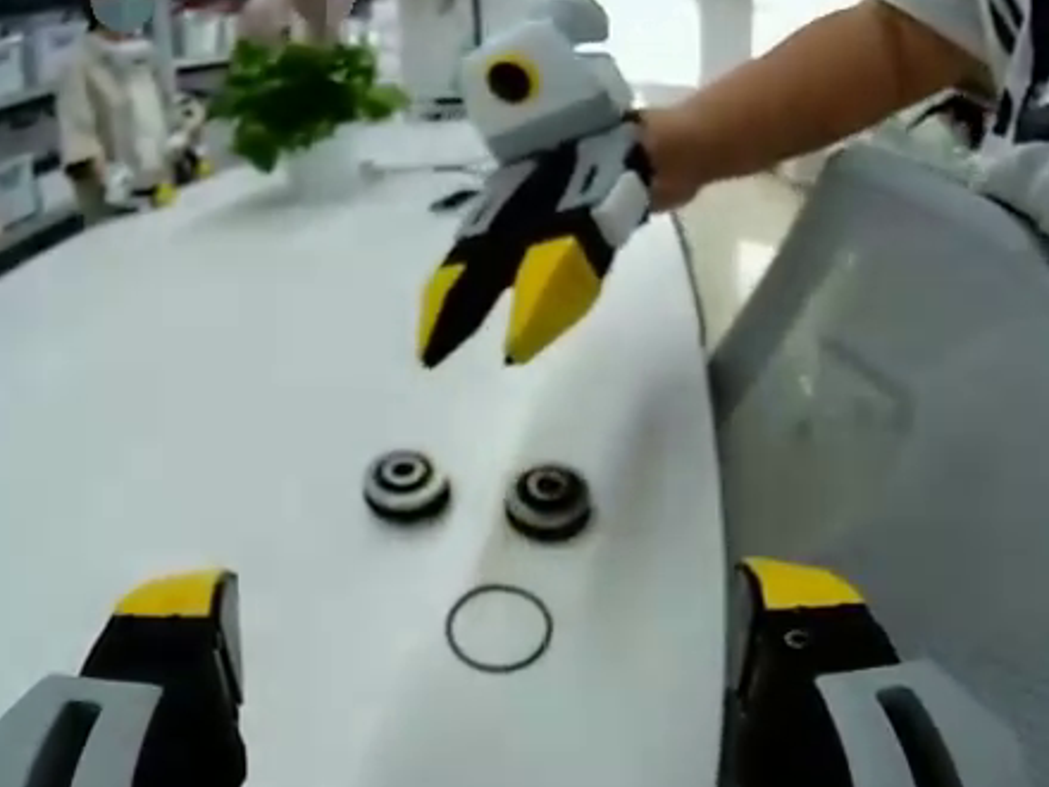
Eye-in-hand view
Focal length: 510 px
What would you say the width of the small metal wheel at pixel column 549, row 506 is? (in cm) A rough figure will do. Leave out the unit.
4
